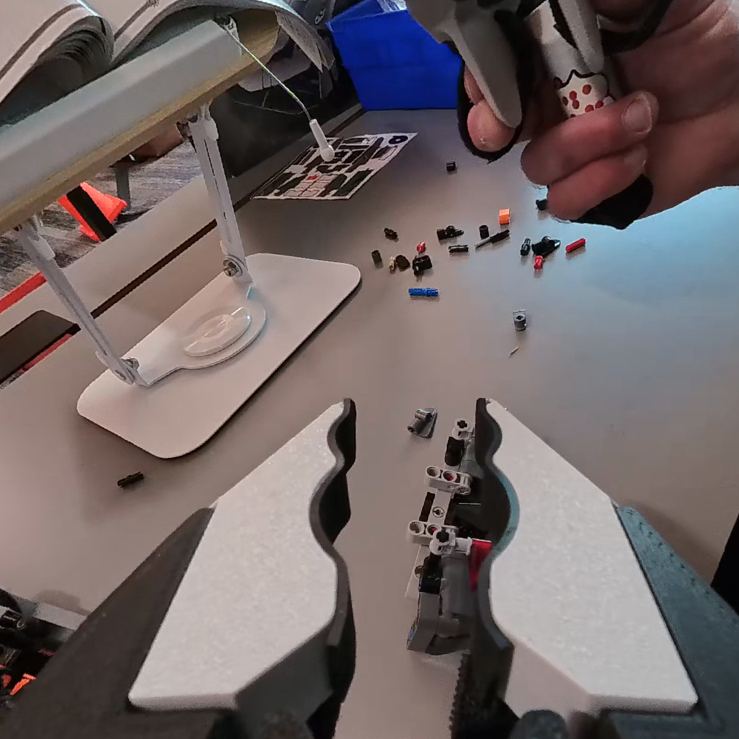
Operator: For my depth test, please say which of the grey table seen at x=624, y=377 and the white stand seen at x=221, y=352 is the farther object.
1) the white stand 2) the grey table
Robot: 1
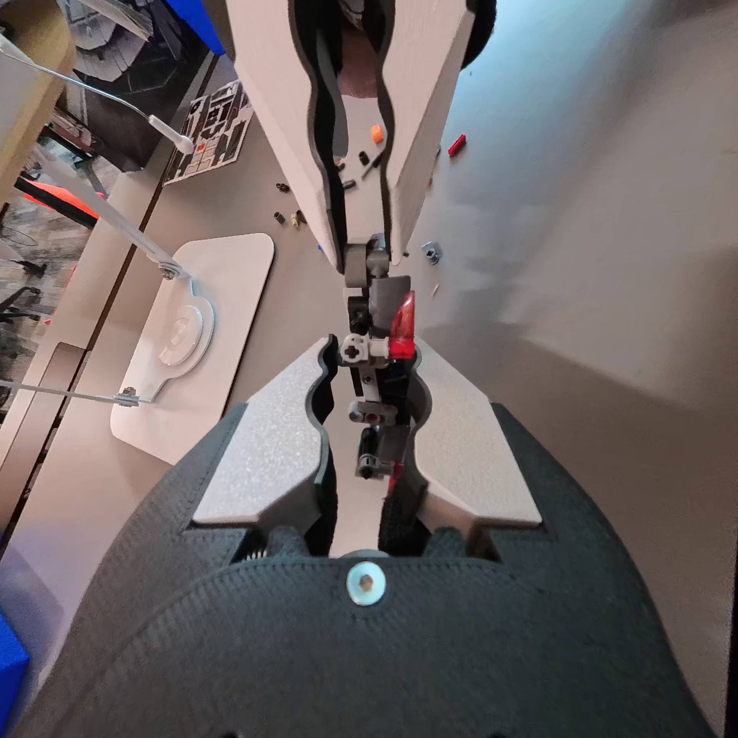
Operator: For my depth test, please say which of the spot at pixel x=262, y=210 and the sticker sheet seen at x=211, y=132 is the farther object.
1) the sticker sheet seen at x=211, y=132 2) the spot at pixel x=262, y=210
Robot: 1
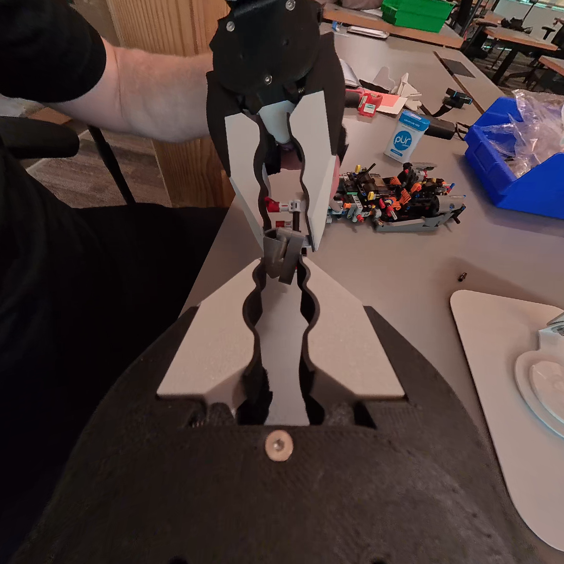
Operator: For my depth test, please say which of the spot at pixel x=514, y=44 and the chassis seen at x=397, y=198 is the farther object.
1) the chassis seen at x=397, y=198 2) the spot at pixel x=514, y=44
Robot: 2
